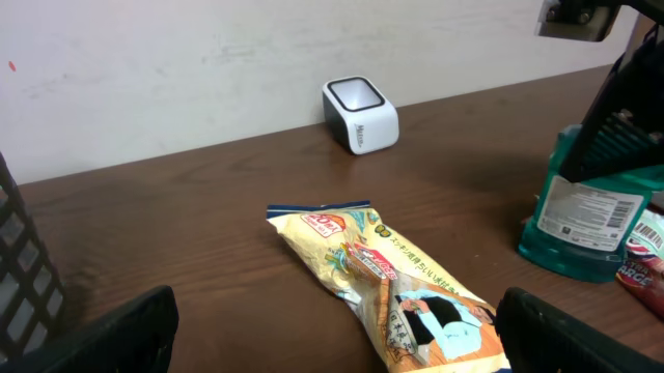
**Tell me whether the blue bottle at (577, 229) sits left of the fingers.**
no

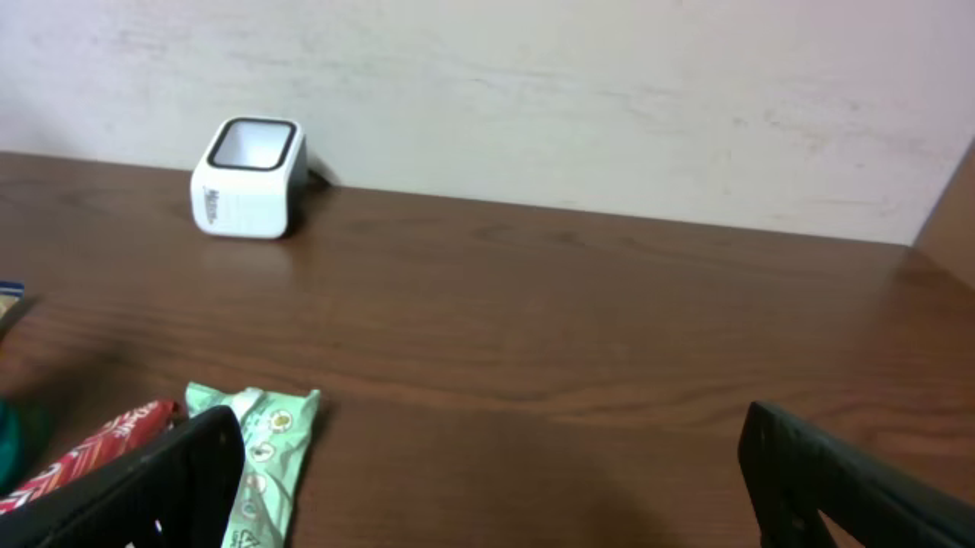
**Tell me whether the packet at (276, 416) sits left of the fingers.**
yes

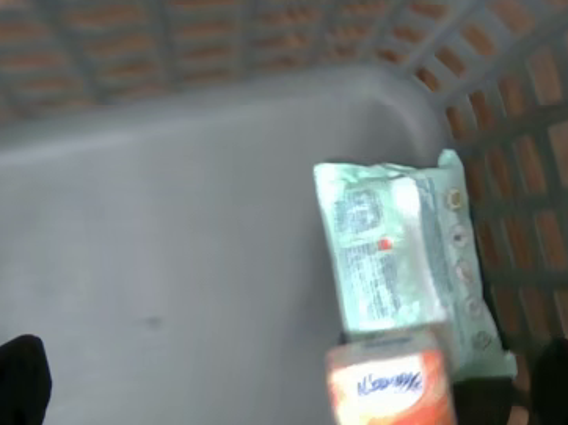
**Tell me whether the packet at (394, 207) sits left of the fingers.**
no

